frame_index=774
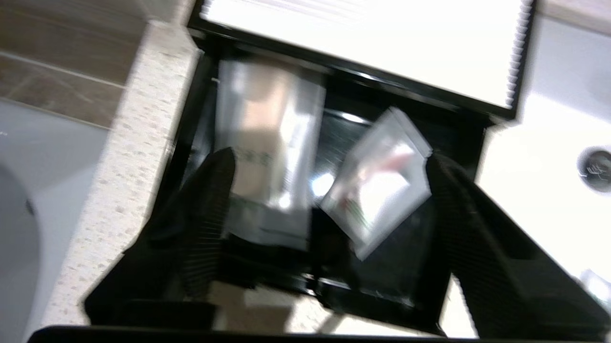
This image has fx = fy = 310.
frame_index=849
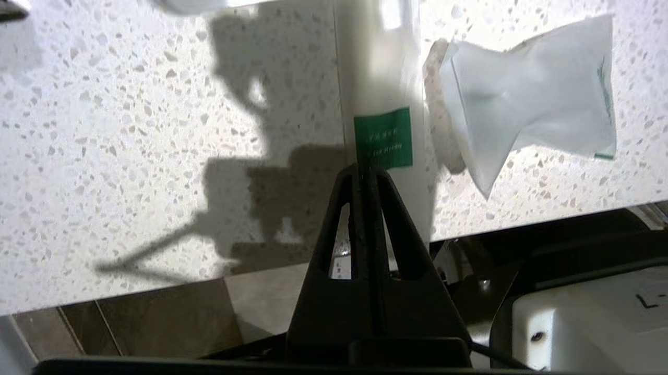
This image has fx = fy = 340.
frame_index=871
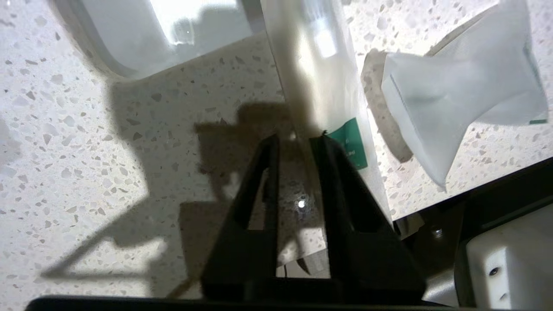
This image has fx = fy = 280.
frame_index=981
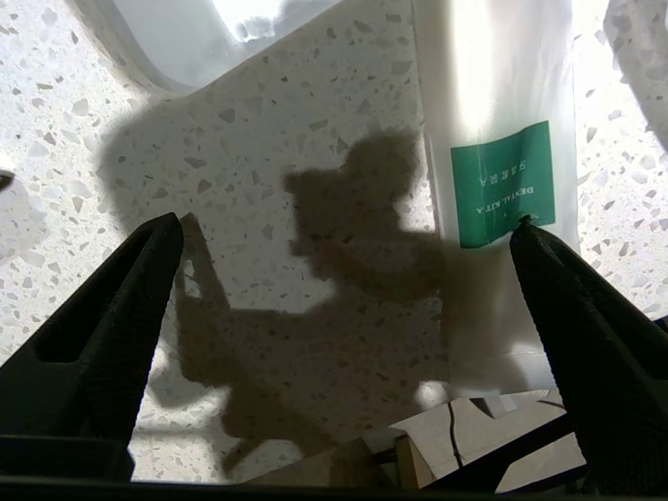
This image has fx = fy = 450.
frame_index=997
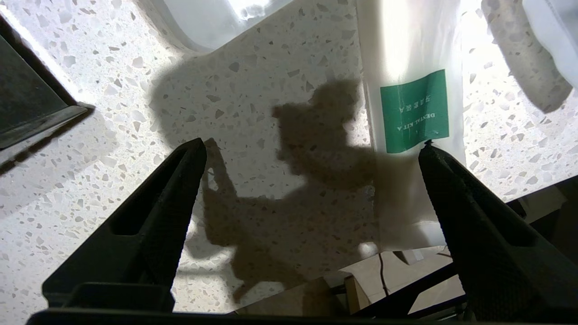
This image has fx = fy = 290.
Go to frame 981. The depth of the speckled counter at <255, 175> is 12.9 centimeters.
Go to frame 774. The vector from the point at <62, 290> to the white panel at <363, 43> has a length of 27.6 centimeters.
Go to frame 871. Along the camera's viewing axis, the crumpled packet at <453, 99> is 11.6 centimeters out.
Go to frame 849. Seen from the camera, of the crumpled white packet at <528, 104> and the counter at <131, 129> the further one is the counter.
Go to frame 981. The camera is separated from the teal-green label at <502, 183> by 12.4 centimeters.
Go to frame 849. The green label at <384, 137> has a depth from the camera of 15.6 centimeters.
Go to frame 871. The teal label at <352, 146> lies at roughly 14.5 centimeters from the camera.
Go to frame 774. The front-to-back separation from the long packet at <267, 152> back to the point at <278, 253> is 3.2 centimeters.
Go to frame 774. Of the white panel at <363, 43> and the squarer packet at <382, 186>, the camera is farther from the squarer packet.
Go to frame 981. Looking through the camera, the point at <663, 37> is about 11.7 centimeters away.
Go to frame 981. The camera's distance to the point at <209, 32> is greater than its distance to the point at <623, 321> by 3.0 centimeters.
